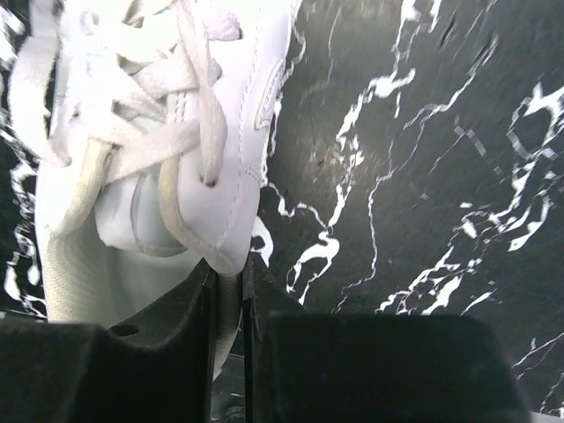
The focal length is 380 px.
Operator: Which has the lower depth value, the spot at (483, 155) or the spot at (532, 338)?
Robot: The closer one is the spot at (483, 155).
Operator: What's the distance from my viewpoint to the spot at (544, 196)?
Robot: Estimated at 23.0 cm.
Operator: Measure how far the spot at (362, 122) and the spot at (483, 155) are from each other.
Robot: ~7.1 cm
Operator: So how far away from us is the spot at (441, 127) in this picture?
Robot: I'd say 21.0 cm.
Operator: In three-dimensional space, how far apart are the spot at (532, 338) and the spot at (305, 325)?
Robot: I'd say 30.8 cm.
